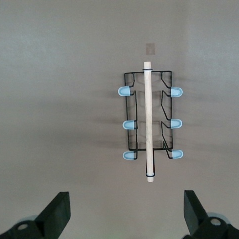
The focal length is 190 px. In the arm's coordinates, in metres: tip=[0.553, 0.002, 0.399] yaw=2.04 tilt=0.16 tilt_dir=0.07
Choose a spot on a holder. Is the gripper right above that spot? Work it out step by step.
Holder: pixel (148, 119)
Going straight down, the gripper lands at: (145, 110)
Error right in the picture ≈ 0.014 m
Error up in the picture ≈ 0.012 m, after correcting for the viewing angle (in raw pixels, the point is below the landing spot)
Picture right, in the arm's axes = (cos(yaw), sin(yaw)) = (cos(2.04), sin(2.04)) = (-0.452, 0.892)
Picture up, in the arm's axes = (-sin(yaw), cos(yaw)) = (-0.892, -0.452)
Move = error right * picture right + error up * picture up = 0.014 * (-0.452, 0.892) + 0.012 * (-0.892, -0.452) = (-0.017, 0.007) m
Goal = tip + move = (0.553, 0.002) + (-0.017, 0.007) = (0.536, 0.009) m
Distance to move = sqrt((-0.017)^2 + 0.007^2) = 0.018 m
Lined up (within 0.02 m)? 0.018 < 0.02, so yes
